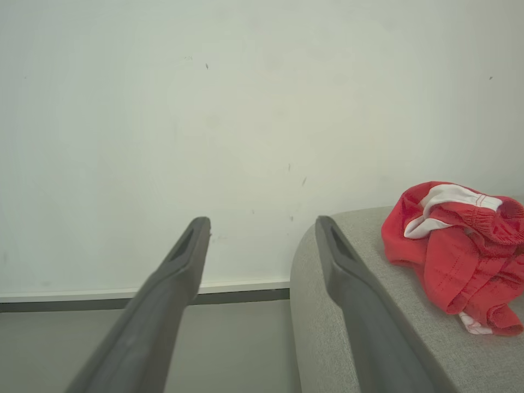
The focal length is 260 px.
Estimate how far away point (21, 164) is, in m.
0.55
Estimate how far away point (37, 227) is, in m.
0.61
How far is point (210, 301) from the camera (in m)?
0.72
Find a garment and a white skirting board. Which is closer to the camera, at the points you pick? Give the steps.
Garment: pixel (483, 252), depth ≈ 25.4 cm
White skirting board: pixel (278, 283), depth ≈ 69.7 cm
Compare the depths: 25.4 < 69.7
Closer: garment
